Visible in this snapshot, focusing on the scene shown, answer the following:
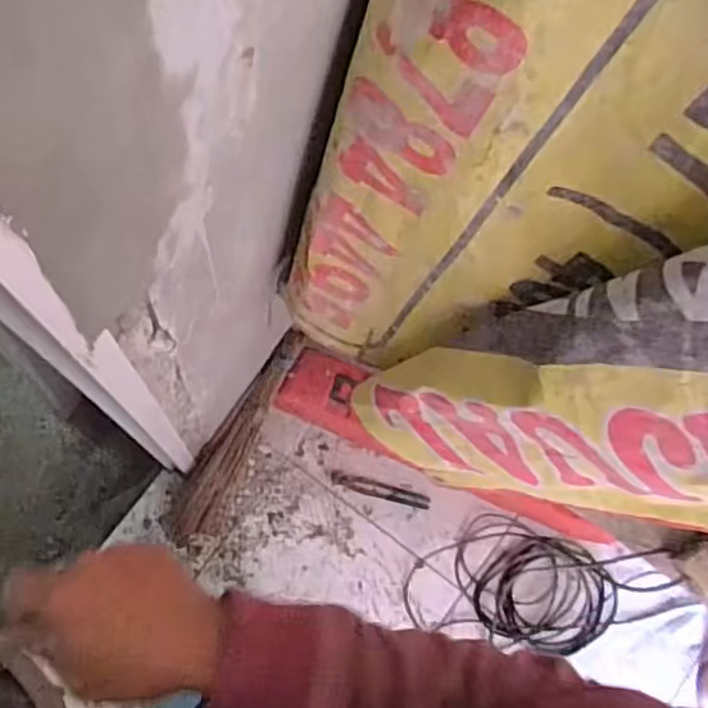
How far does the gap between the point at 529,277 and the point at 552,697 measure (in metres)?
0.44

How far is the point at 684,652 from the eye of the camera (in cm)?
161.9

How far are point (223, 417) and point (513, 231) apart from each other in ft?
2.92

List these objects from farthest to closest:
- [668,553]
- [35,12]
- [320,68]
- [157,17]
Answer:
[668,553] > [320,68] > [157,17] > [35,12]

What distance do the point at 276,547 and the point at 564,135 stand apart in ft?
3.95

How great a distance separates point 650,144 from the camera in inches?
21.62

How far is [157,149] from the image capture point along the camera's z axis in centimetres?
45.6

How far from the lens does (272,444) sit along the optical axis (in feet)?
5.35

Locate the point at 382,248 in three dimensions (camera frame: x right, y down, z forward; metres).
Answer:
(0.025, -0.104, 0.768)

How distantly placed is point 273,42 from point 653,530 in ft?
2.64

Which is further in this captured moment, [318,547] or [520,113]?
[318,547]

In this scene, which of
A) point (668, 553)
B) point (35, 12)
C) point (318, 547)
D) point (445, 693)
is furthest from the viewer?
point (318, 547)

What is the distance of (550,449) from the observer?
0.85 metres

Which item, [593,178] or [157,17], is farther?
[593,178]

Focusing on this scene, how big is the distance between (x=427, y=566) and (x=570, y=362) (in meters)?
1.05

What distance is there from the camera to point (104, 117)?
0.38 meters

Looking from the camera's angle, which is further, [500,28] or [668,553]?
[668,553]

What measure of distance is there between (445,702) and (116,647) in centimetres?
15.7

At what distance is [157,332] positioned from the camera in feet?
2.36

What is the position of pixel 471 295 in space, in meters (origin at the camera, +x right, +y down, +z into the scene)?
(0.113, -0.055, 0.767)

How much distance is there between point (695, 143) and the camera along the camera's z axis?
1.759ft

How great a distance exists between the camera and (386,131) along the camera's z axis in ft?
2.08

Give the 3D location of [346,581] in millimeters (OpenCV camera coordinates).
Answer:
(-19, 510, 1575)
